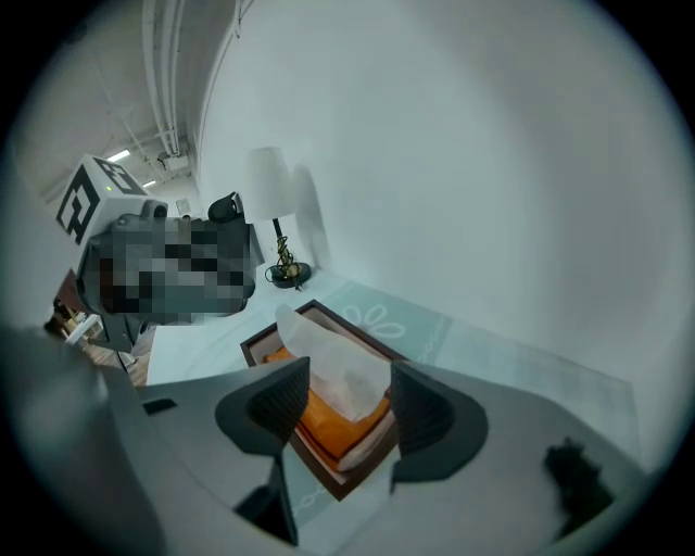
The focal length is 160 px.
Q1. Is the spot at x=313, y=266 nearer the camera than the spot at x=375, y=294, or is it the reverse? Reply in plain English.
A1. The spot at x=375, y=294 is in front.

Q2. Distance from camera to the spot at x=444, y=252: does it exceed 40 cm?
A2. no

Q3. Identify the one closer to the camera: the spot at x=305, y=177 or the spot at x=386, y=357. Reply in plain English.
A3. I'd say the spot at x=386, y=357.

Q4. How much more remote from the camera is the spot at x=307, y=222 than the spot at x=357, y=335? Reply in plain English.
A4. I'd say 29.9 cm.

